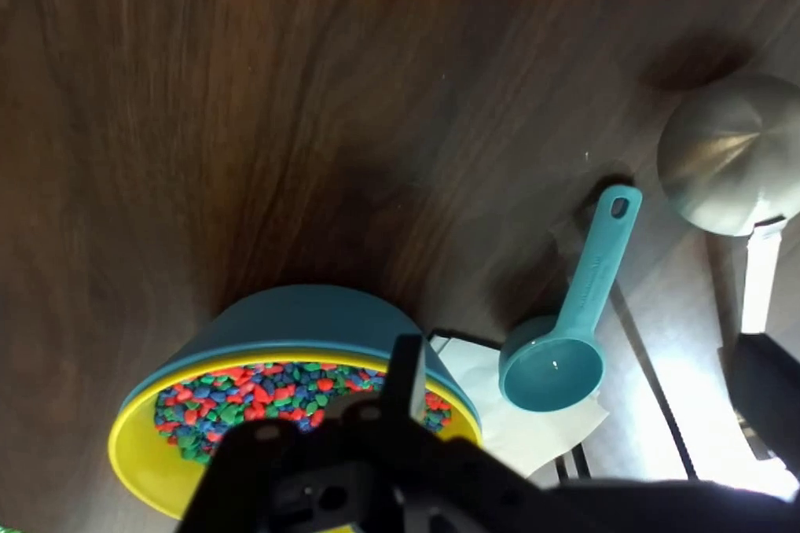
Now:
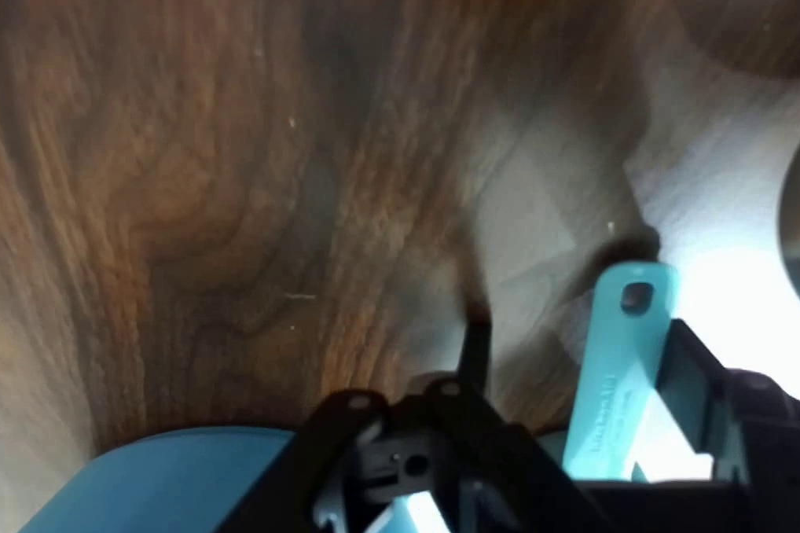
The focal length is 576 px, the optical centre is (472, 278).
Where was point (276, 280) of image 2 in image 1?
[401, 170]
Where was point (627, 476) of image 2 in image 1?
[584, 324]
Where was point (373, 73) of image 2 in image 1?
[488, 55]
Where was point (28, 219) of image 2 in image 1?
[289, 115]
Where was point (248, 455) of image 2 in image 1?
[350, 297]
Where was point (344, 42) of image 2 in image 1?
[479, 39]
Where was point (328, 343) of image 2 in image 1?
[415, 221]
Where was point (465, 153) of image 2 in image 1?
[521, 102]
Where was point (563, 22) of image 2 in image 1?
[577, 41]
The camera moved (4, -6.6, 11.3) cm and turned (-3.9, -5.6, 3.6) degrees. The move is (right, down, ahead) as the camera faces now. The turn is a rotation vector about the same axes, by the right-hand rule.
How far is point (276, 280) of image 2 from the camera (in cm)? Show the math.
Same point in image 1: (401, 170)
Lens distortion: small
With the camera's turn undone = (401, 170) rotated by (3.9, 5.6, -3.6) degrees = (449, 133)
Shift in x = 449 − 276 = 173 px
Pixels from centre = 449 − 472 = -23 px
Depth = (focal length × move right − pixels from centre × move ahead) / shift = (576 × 4 − (-23) × 11.3) / 173 = (2304 − (-259.9)) / 173 = 2563.9 / 173 = 14.8 cm
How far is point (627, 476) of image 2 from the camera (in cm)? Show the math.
Same point in image 1: (584, 324)
Lens distortion: small
With the camera's turn undone = (584, 324) rotated by (3.9, 5.6, -3.6) degrees = (645, 276)
Shift in y = 276 − 476 = -200 px
Pixels from centre = 276 − 278 = -2 px
Depth = (focal length × move down − pixels from centre × move ahead) / shift = (576 × (-6.6) − (-2) × 11.3) / (-200) = (-3801.6 − (-22.6)) / (-200) = -3779 / (-200) = 18.9 cm
